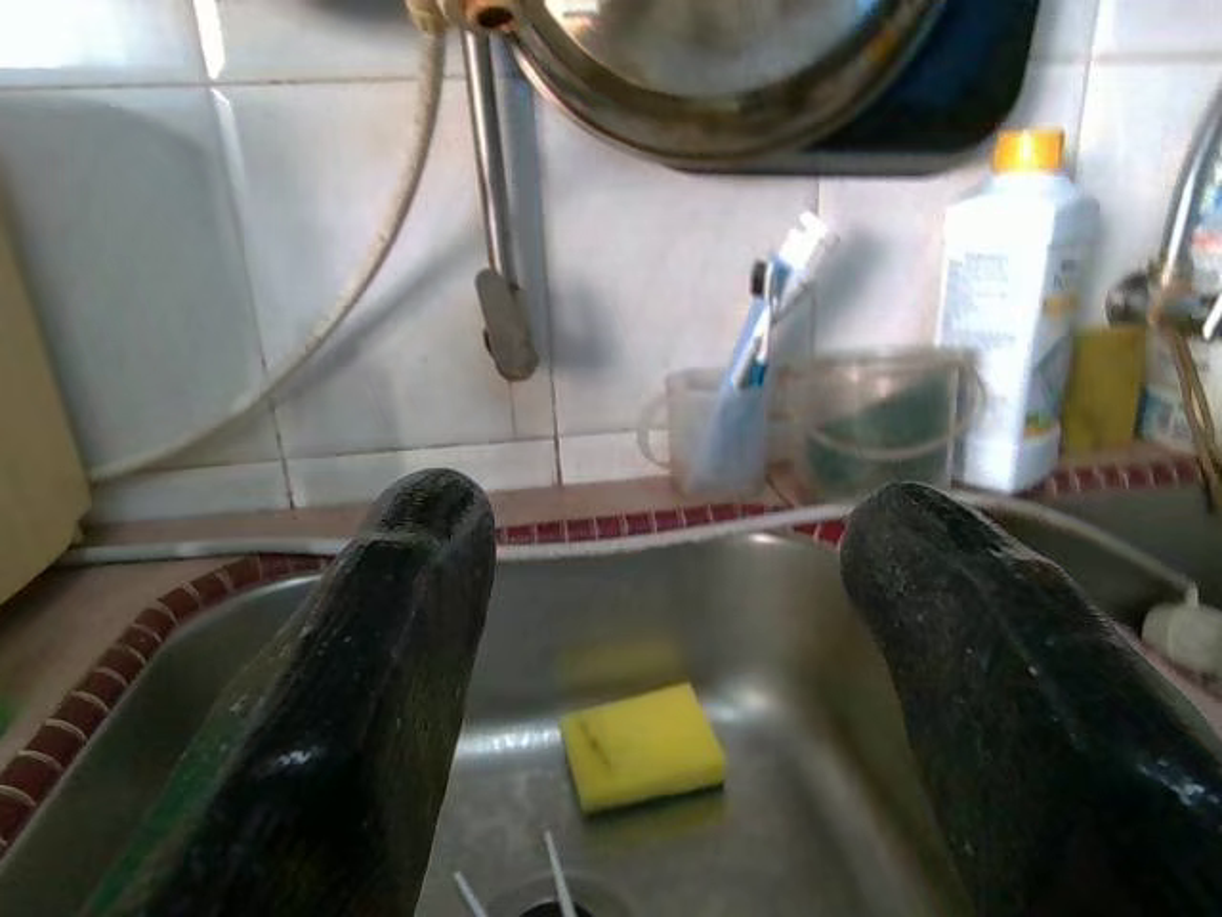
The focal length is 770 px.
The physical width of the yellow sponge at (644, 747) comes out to 9.5 cm.
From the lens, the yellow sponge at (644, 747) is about 49.5 cm away.
